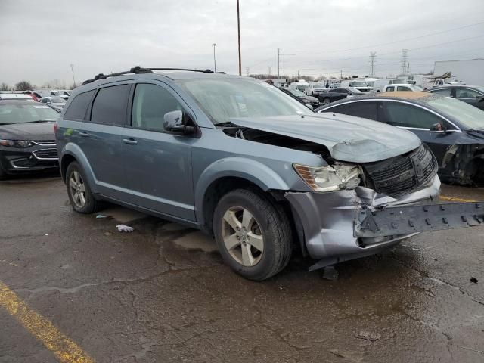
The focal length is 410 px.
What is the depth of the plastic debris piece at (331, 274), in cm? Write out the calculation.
Endpoints: (322, 273), (338, 273)
Real span ~ 14.3 cm
Apparent span = 338 - 322 = 16 px
Distance from the camera = focal length * real span / apparent span = 410 * 14.3 / 16 = 366.4 cm
